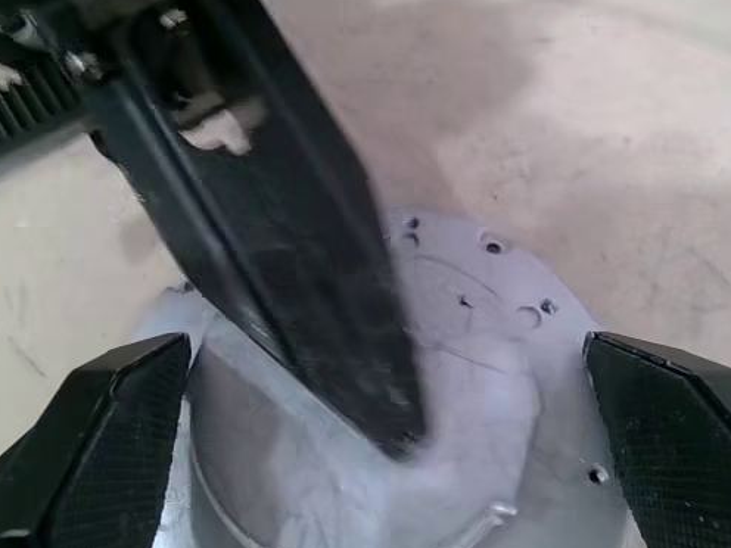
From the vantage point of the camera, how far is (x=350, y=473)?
91 mm

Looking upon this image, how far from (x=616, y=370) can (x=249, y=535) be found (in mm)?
63

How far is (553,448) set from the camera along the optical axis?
0.310 ft

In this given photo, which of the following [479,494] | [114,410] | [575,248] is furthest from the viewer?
[575,248]

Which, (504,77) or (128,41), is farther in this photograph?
(504,77)

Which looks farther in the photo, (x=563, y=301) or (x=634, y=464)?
(x=563, y=301)

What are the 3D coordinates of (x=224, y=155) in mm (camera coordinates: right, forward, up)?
(-22, 90, 18)

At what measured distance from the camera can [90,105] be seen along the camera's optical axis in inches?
3.52

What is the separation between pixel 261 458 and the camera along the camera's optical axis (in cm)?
9.3

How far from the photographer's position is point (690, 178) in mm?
161

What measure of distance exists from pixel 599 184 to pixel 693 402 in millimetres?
99

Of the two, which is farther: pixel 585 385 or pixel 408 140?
pixel 408 140

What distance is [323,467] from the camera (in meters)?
0.09

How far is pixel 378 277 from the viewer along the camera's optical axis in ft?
0.32

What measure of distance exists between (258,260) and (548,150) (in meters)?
0.11

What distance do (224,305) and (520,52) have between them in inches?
5.49

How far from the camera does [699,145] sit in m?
0.17

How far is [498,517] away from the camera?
3.48 inches

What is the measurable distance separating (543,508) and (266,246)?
5.9 centimetres

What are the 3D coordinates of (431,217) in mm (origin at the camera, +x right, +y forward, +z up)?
(13, 115, 11)

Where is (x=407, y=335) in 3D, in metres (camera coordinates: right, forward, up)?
(0.007, 0.099, -0.010)

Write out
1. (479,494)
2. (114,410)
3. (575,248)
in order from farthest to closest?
(575,248) > (479,494) > (114,410)
